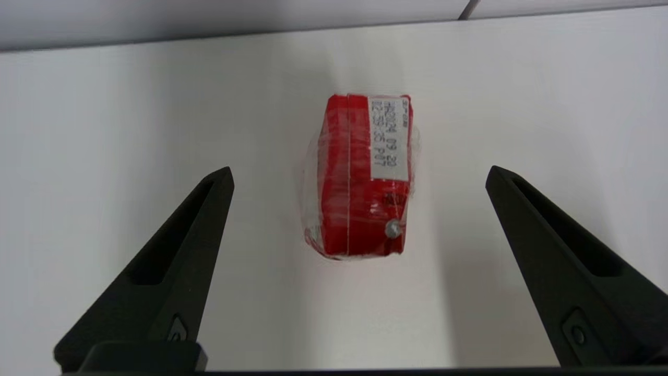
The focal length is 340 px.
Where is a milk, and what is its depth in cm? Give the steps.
Location: (360, 175)
Edges: (345, 259), (371, 95)
Span in pixels = √((371 − 345)² + (259 − 95)²) = 166 px
Physical span ≈ 4.8 cm
Depth = focal length × physical span / span in pixels = 340 × 4.8 / 166 = 9.8 cm
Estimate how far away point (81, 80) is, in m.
0.184
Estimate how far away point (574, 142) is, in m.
0.204
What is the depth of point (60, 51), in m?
0.186
